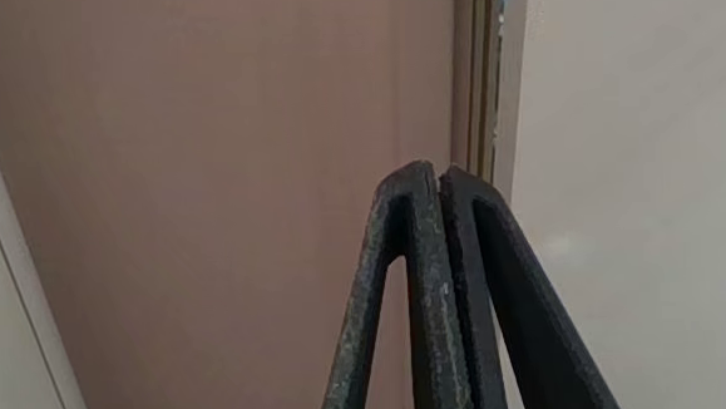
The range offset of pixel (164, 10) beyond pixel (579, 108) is 9.9 centimetres.
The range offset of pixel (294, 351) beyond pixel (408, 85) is 14.5 centimetres.
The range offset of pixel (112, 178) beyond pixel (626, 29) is 19.5 centimetres.
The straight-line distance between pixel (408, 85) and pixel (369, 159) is 6.5 centimetres.
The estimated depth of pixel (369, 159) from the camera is 58.6 centimetres.
